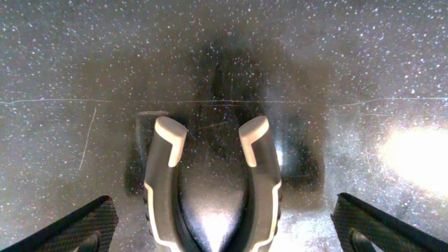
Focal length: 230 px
Compute the lateral displacement of the pliers @ (169, 176) from the center of the fingertips.
left 2.0 centimetres
From this vantage point, how far off is the pliers @ (169, 176)?
A. 4.8 centimetres
B. 8.7 centimetres
B.
